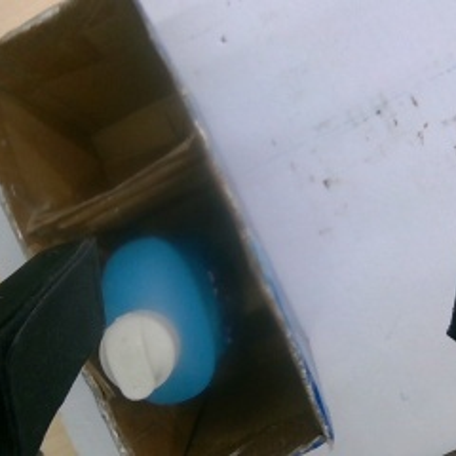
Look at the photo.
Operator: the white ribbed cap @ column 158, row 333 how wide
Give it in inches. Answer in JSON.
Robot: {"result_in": 1.2}
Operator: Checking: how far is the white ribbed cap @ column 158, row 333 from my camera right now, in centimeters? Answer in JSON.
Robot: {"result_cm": 16.9}
